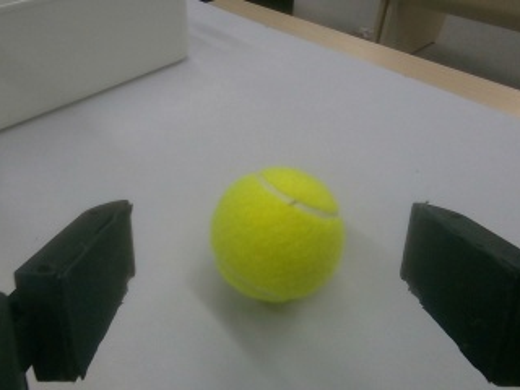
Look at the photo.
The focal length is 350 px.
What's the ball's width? 6.2 centimetres.
